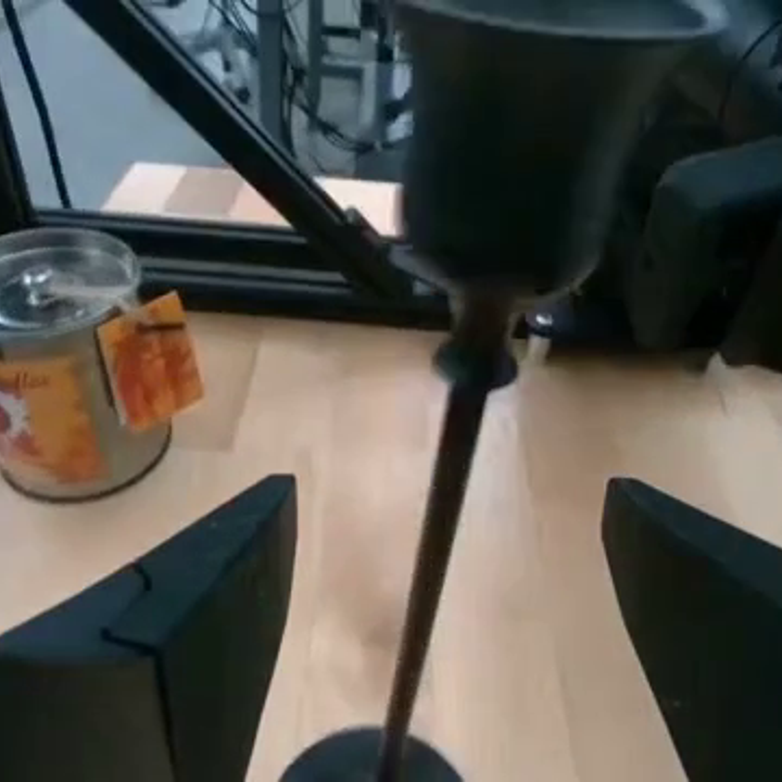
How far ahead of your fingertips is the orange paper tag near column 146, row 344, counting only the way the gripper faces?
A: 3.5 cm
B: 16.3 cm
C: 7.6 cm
B
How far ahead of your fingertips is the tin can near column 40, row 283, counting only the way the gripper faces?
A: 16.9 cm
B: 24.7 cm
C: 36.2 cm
A
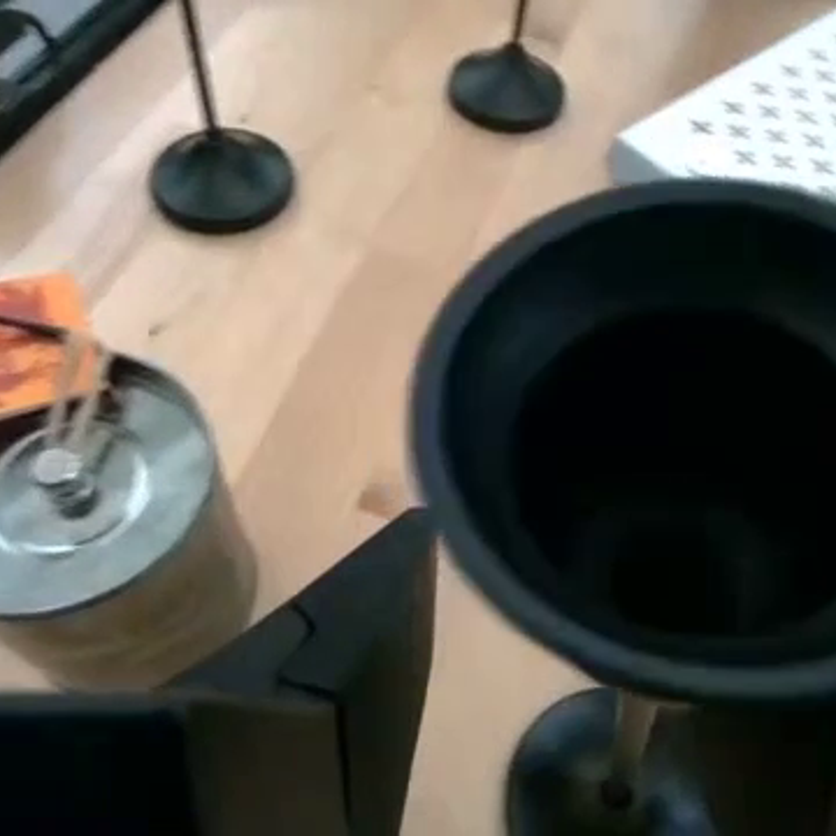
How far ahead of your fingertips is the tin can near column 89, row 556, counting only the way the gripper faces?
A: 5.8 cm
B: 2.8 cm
A
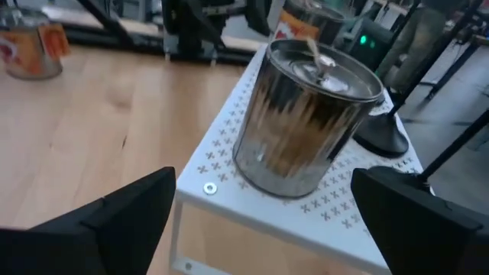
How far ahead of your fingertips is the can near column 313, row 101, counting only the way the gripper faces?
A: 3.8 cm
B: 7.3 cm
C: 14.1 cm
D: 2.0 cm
A
